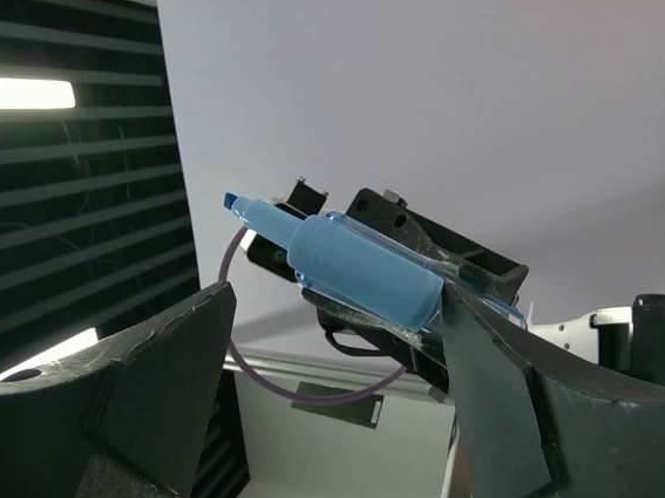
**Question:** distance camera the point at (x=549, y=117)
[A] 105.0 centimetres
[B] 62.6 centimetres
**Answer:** B

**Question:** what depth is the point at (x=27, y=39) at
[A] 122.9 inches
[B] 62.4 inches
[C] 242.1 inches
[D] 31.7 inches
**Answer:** B

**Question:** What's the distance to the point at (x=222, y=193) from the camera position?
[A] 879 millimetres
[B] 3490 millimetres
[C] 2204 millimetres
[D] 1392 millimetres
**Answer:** A

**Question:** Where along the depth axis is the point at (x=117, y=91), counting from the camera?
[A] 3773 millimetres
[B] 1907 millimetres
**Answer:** B

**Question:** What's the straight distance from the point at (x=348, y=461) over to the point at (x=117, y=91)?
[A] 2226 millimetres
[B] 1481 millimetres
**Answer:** A

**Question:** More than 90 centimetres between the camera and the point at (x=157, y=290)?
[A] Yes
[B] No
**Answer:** A

